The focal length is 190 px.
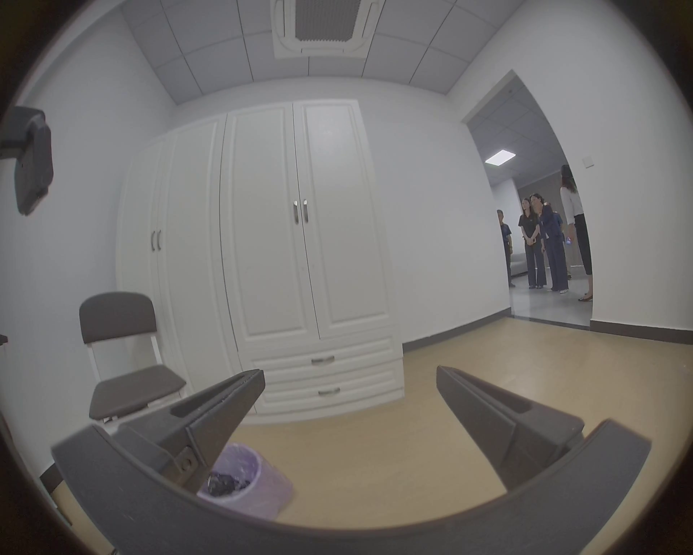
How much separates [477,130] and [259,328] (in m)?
4.533

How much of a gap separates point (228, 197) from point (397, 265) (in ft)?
4.126

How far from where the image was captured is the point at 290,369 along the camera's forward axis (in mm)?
813

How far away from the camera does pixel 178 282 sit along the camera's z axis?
727mm

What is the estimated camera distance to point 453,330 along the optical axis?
5.195 ft

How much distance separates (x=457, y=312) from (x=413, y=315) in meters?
0.488

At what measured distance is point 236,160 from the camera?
782 mm

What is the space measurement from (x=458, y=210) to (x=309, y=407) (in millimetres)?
2005

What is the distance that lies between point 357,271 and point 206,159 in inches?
39.76

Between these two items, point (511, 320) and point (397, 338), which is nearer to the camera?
point (397, 338)

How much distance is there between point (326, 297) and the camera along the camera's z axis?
0.850 metres

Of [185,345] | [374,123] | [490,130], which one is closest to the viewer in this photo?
[185,345]

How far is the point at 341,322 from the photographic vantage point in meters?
0.858

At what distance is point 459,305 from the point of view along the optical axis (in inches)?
62.88

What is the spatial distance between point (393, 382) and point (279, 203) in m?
1.065

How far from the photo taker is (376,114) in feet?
4.896

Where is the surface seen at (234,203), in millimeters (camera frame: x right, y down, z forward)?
(-538, -355, 782)

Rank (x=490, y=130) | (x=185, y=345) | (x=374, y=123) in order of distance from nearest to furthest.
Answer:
(x=185, y=345) → (x=374, y=123) → (x=490, y=130)

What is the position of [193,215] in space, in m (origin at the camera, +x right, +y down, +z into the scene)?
(-0.761, -0.308, 0.743)

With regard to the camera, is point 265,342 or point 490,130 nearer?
point 265,342

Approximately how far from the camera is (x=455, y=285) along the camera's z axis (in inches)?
62.59

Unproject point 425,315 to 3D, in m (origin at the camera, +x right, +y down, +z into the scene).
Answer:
(0.688, 0.328, 1.535)

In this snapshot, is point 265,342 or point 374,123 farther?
point 374,123
